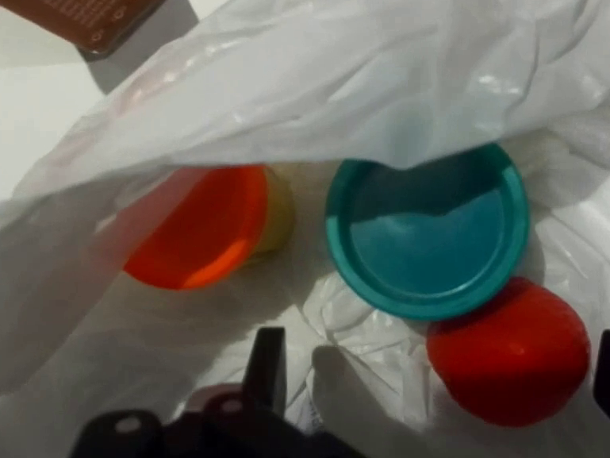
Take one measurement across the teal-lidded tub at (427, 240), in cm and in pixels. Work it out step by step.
Physical size: about 5.0 cm
Edges: (329, 247), (529, 224)
Size in the image = sqrt((529 - 329)^2 + (247 - 224)^2) = 201 px
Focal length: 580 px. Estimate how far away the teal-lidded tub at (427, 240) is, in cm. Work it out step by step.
Distance = focal length * physical size / size in the image = 580 * 5.0 / 201 = 14.4 cm
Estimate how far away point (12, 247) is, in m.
0.13
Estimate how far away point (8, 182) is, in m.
0.24
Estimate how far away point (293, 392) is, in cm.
20.3
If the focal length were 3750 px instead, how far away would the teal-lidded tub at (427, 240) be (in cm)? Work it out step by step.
Distance = focal length * physical size / size in the image = 3750 * 5.0 / 201 = 93.3 cm
